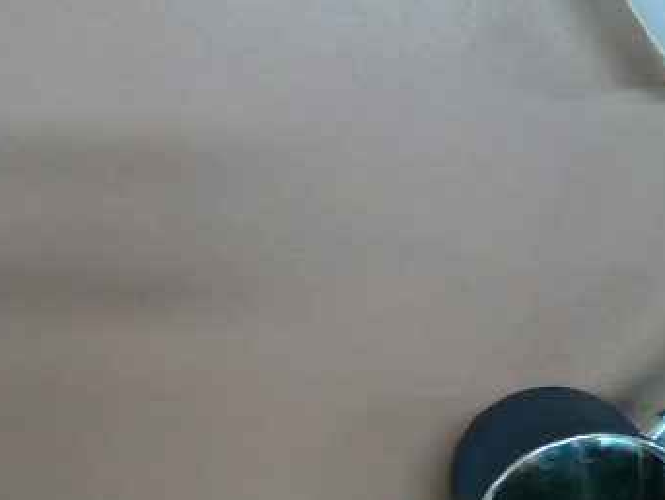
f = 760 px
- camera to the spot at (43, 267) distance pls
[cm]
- 56.4 cm
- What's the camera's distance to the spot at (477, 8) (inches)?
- 21.7 in
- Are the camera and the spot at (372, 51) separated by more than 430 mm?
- Yes
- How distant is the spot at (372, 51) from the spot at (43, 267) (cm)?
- 29.8 cm
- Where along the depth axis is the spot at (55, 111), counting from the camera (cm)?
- 53.5 cm
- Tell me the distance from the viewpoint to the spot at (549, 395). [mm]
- 619 mm
